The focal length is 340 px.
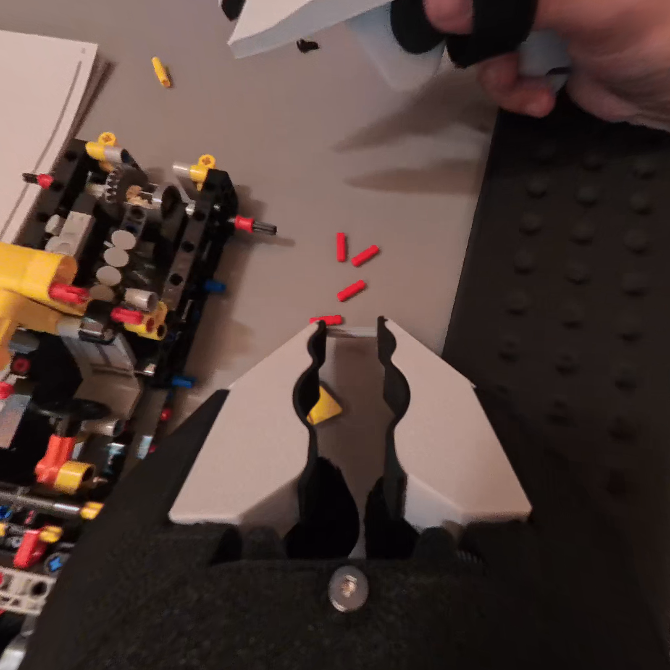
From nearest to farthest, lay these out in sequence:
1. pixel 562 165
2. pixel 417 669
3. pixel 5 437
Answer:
1. pixel 417 669
2. pixel 5 437
3. pixel 562 165

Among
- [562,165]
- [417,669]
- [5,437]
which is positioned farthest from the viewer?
[562,165]

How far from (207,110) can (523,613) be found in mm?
255

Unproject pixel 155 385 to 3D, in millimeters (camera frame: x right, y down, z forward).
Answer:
(-77, 23, 150)

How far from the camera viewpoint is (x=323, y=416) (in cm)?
15.2

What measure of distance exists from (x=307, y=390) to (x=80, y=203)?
0.118 metres

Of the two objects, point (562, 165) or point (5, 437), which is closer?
point (5, 437)

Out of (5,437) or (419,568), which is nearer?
(419,568)

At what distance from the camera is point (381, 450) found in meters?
0.154

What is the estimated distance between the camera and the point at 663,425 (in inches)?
4.99

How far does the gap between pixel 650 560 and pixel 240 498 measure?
153mm

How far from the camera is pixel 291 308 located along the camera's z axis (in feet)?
0.572

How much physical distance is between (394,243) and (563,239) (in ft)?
0.266

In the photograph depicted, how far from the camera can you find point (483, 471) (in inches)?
2.68

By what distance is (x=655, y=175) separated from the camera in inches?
6.32

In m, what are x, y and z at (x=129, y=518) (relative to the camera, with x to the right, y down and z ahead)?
(-0.038, 0.034, 0.063)

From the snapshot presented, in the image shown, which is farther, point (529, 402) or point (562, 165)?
point (562, 165)

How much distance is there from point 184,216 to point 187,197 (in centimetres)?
2.8

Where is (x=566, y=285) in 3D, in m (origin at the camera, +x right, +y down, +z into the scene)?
(0.107, -0.022, 0.150)

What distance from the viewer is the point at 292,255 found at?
0.598 feet

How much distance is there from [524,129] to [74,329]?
227mm

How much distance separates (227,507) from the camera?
64mm

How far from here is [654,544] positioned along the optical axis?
0.377 feet
